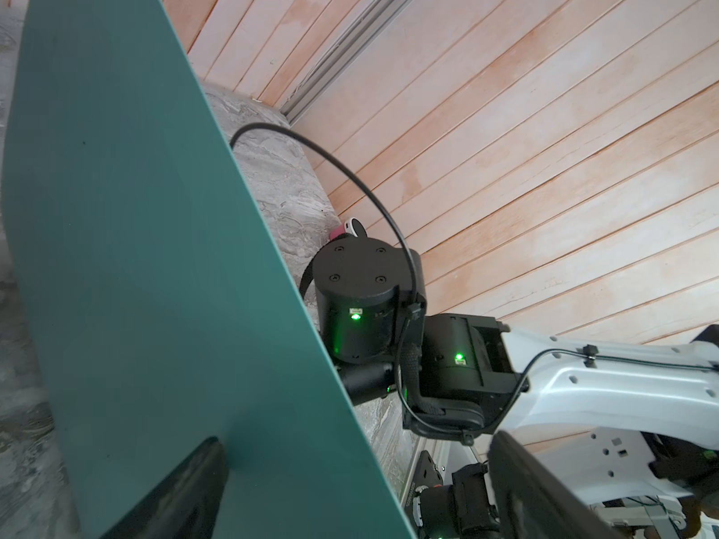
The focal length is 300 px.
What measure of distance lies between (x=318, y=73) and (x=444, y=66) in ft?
0.911

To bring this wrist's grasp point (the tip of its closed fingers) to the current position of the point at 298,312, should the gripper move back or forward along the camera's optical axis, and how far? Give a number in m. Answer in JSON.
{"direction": "back", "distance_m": 0.019}

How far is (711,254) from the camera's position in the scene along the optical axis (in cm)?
54.0

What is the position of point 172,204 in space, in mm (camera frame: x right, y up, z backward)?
(-58, 19, -92)

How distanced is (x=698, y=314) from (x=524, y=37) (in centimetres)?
57.6

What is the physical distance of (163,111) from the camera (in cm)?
9.0

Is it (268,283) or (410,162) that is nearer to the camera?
(268,283)

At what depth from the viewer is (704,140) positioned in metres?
0.518

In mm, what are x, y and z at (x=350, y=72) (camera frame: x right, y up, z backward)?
(-22, 418, -700)

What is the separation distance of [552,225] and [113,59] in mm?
701

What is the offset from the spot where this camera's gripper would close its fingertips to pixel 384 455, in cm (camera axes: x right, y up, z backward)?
(4.2, -22.6, -38.6)

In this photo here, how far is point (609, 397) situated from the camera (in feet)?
0.712

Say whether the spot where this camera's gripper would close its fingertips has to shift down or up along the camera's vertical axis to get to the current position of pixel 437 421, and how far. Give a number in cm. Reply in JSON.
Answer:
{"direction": "down", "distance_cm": 4.3}

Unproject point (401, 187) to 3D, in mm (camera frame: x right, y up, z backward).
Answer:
(97, 177, -716)

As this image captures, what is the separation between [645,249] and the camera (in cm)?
57.3

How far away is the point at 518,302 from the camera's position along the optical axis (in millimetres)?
673

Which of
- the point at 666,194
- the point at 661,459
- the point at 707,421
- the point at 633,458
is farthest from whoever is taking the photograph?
the point at 666,194

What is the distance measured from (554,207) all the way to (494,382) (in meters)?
0.535

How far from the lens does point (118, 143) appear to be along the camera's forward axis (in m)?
0.107

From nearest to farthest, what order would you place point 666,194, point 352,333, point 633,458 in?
point 352,333 → point 633,458 → point 666,194

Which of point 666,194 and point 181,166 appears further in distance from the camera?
point 666,194

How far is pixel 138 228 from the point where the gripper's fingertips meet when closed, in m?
0.102

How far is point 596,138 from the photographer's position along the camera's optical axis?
1.863 ft

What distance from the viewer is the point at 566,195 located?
0.601m

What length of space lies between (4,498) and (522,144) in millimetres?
781

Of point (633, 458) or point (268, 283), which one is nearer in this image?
point (268, 283)

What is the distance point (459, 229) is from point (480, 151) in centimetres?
15.6
